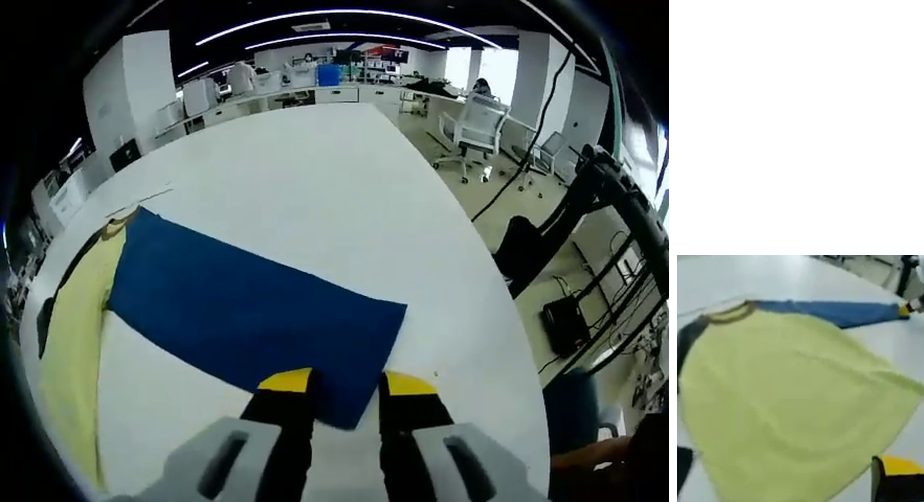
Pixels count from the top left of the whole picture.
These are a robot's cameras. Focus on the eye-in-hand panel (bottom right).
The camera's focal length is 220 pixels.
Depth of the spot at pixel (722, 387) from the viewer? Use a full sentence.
The range from the camera to the spot at pixel (722, 387) is 30.6 centimetres.

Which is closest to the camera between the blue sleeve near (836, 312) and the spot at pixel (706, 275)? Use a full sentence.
Out of the blue sleeve near (836, 312) and the spot at pixel (706, 275), closest to the camera is the blue sleeve near (836, 312).

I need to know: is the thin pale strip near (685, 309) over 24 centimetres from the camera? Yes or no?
yes

